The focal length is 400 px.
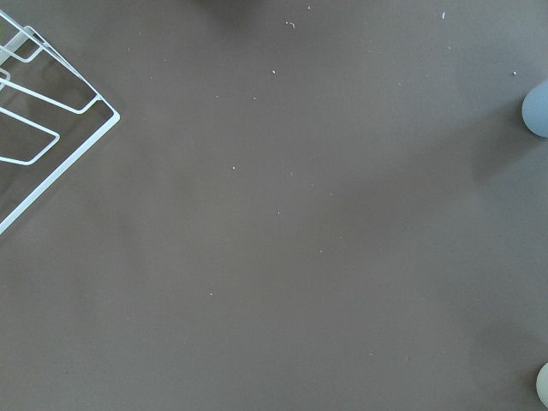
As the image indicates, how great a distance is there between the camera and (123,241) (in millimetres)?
409

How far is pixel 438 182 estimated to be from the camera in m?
0.423

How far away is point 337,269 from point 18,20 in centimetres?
42.4

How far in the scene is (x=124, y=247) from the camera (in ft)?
1.341

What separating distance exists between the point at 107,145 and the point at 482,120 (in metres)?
0.398

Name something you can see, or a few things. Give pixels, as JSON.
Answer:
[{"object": "wire rack", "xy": [51, 120]}]

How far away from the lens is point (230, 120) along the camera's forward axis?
419 mm

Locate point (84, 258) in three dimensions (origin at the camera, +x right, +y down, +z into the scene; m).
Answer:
(-0.194, 0.051, 0.407)

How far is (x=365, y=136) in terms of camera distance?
1.388ft

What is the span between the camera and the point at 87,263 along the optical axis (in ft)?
1.335

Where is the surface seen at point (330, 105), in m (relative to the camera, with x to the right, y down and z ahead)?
(0.060, -0.108, 0.423)

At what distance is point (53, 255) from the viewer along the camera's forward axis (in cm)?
40.6

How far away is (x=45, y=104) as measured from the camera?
411 mm

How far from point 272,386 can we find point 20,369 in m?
0.256

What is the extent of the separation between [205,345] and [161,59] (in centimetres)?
30.1
